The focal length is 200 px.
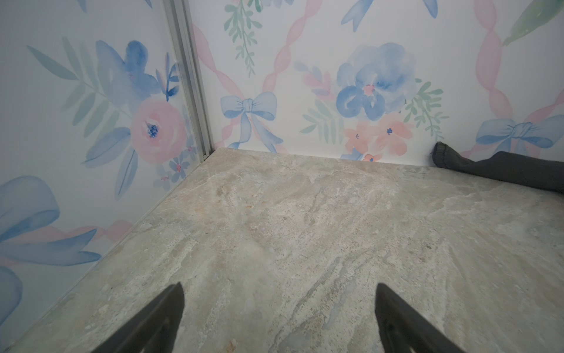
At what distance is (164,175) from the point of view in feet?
1.404

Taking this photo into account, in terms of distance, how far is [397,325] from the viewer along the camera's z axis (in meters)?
0.075

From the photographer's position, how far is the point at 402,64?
1.252ft

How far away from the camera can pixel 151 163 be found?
1.277 ft

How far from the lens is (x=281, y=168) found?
1.407 feet

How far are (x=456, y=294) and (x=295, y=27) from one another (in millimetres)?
460

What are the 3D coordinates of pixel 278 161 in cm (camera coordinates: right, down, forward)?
(0.3, -4.1, 45.4)

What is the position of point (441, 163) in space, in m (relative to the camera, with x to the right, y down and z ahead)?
(0.351, -0.036, 0.420)

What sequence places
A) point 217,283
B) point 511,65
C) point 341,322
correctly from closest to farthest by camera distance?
point 341,322 → point 217,283 → point 511,65

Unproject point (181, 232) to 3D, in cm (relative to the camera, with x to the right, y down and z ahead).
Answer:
(-14.0, 7.0, 28.7)

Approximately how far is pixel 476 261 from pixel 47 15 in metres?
0.578

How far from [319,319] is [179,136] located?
0.441m

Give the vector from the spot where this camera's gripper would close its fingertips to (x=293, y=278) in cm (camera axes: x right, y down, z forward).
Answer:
(1.9, 5.6, 13.6)

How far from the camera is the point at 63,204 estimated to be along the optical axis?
0.838 feet

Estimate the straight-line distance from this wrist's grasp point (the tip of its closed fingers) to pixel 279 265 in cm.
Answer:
15.7

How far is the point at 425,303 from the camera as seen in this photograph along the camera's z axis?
0.682 feet

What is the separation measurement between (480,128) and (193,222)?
22.86 inches

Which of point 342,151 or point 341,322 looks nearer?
point 341,322

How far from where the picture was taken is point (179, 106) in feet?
1.478

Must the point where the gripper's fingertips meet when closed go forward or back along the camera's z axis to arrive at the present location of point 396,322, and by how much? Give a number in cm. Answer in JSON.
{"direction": "back", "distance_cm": 1.8}

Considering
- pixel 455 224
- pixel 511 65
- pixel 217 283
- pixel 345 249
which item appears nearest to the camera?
pixel 217 283

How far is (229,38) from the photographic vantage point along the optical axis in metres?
0.416

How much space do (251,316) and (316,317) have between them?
66mm

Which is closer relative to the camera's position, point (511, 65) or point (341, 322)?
point (341, 322)

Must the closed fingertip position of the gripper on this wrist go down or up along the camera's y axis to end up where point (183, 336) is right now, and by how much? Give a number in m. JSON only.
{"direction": "down", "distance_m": 0.085}

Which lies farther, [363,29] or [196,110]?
[196,110]

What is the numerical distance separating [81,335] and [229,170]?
0.973 feet
